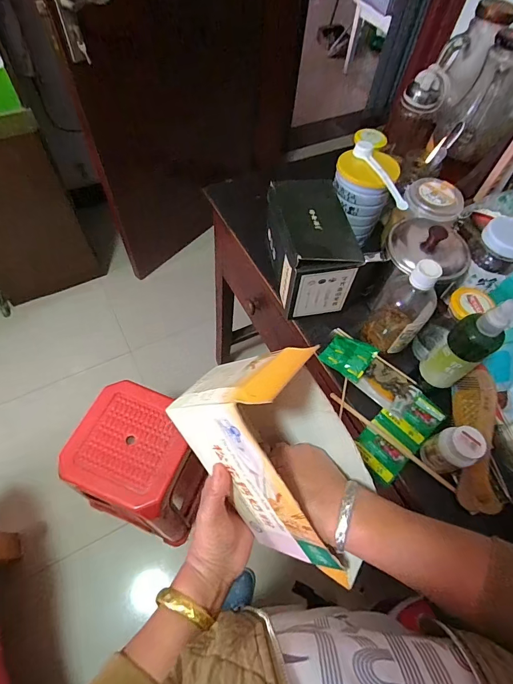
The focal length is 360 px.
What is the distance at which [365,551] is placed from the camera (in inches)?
11.79

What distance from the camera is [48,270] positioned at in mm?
1674

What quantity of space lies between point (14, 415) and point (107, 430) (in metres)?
0.830

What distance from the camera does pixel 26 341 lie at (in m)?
1.656

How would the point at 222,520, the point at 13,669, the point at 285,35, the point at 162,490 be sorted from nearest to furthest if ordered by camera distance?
the point at 222,520, the point at 162,490, the point at 13,669, the point at 285,35

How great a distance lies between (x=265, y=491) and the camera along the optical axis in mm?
320

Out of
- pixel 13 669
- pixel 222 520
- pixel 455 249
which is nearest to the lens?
pixel 222 520

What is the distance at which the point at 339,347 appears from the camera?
1.881ft

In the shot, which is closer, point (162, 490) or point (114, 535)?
point (162, 490)

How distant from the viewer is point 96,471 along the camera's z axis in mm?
875

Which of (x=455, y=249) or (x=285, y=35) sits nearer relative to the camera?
(x=455, y=249)

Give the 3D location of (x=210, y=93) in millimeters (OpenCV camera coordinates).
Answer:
(-194, -1047, 1512)

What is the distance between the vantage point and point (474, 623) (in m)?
0.253

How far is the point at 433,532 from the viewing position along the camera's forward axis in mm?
292

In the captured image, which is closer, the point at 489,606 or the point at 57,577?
the point at 489,606

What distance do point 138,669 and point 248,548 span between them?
0.135 meters

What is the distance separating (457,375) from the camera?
47.7cm

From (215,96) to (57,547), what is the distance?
185.0 cm

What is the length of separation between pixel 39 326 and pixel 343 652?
1840 millimetres

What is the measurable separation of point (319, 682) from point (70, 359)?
1.799 m

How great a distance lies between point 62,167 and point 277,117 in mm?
1089

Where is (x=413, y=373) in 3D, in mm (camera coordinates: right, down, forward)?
(244, 48, 559)

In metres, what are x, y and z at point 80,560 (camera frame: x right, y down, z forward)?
(-0.612, 0.761, 1.247)
